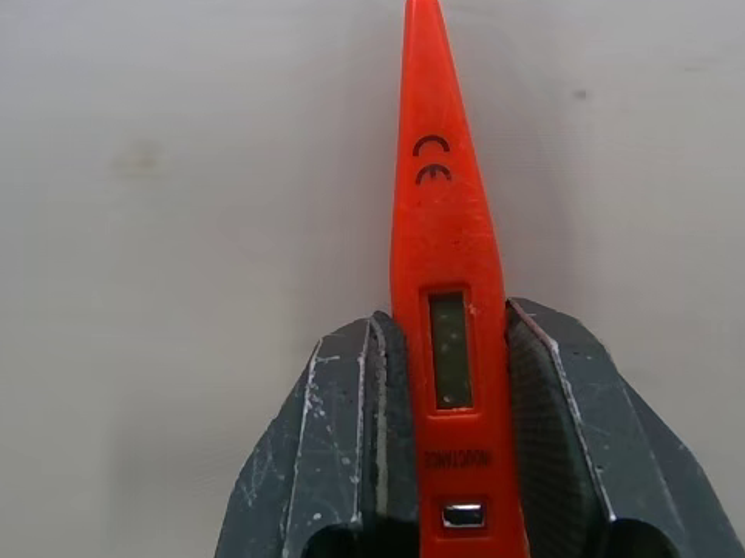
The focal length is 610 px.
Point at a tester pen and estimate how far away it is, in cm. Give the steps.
Location: (445, 319)
Edges: (394, 306), (505, 297)
Size in pixels = √((505 − 394)² + (306 − 297)²) = 111 px
Real size ≈ 1.7 cm
Distance = focal length × real size ÷ size in pixels = 610 × 1.7 ÷ 111 = 9.3 cm
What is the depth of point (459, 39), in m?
0.109
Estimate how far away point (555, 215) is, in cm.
10.6
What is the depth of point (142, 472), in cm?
10.2
